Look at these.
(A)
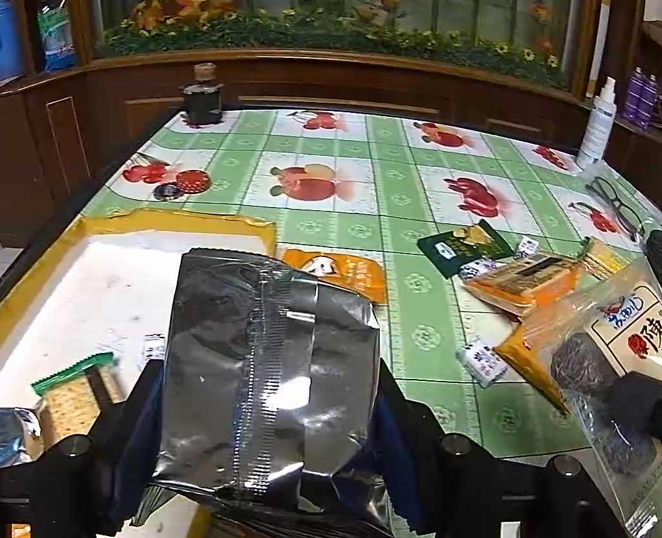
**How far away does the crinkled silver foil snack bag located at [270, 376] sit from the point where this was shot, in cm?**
Approximately 9.9 centimetres

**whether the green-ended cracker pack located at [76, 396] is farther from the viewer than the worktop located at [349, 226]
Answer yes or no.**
No

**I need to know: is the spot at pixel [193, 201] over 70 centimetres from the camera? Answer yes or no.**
No

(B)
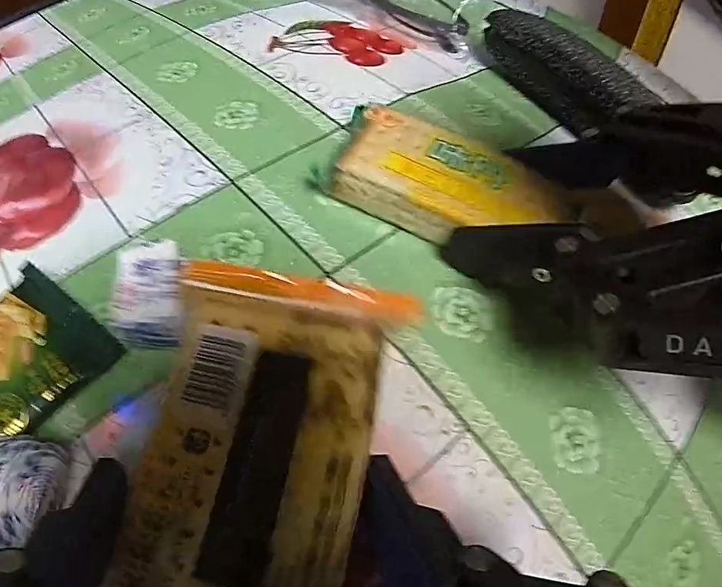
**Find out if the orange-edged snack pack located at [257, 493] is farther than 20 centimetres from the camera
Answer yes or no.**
No

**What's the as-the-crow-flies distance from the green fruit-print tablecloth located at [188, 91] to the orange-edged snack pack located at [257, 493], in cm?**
Approximately 20.0 centimetres

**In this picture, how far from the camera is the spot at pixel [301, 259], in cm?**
Approximately 16.3 centimetres

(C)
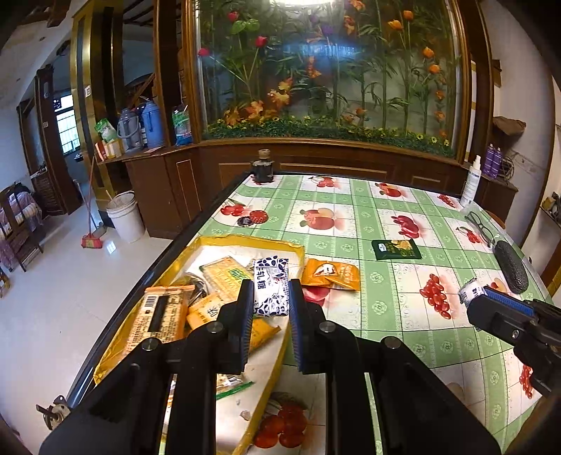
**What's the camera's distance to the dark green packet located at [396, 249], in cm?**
Approximately 34.1 centimetres

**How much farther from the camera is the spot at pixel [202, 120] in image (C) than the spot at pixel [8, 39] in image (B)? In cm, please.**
101.7 centimetres

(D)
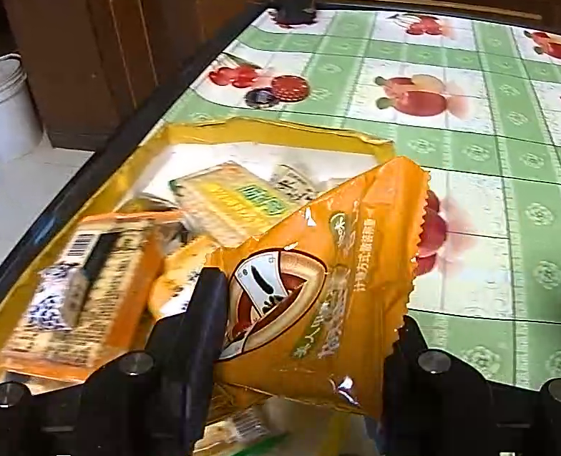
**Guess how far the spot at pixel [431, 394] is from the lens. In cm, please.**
Approximately 7.6 centimetres

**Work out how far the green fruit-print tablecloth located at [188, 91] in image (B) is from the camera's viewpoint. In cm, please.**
Approximately 21.6 centimetres

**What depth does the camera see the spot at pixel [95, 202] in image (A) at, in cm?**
Approximately 36.0 centimetres

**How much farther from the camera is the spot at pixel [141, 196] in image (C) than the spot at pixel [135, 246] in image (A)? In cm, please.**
114.7 centimetres

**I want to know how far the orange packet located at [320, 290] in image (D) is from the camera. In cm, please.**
Approximately 9.6 centimetres

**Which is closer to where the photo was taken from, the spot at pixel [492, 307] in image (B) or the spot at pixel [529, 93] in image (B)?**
The spot at pixel [492, 307] in image (B)

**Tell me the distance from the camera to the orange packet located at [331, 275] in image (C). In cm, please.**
Approximately 29.4 centimetres

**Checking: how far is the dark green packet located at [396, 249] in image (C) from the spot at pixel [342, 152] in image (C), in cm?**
Approximately 97.5 centimetres

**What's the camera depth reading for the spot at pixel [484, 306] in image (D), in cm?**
Approximately 24.6 centimetres

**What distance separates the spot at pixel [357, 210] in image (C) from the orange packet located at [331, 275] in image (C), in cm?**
Approximately 23.9 centimetres

